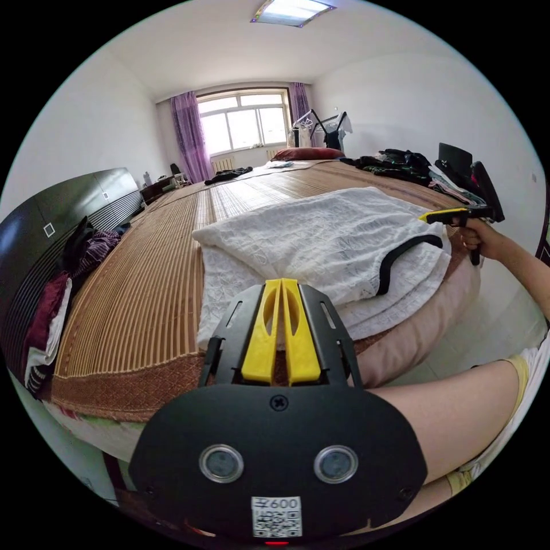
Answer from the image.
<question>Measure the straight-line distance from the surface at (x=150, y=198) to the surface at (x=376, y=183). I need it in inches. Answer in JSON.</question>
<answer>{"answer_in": 123.0}</answer>
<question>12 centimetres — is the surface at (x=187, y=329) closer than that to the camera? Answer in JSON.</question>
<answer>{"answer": false}</answer>
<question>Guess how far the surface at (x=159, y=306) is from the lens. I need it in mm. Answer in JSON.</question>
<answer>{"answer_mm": 258}</answer>
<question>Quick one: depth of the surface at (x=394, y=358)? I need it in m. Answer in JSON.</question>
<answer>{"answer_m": 0.161}</answer>
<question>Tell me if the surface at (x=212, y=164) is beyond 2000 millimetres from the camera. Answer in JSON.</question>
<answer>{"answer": true}</answer>
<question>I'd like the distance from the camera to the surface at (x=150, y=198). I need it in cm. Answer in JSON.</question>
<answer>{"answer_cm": 201.0}</answer>
